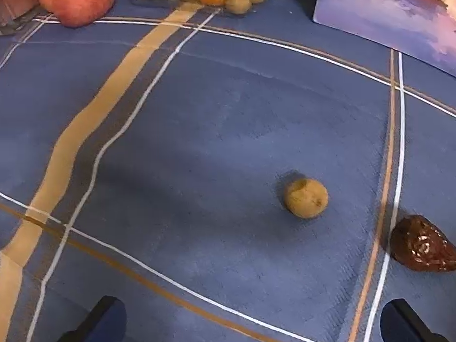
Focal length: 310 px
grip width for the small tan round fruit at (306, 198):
2.9 centimeters
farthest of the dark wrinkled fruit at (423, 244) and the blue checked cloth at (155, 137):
The blue checked cloth
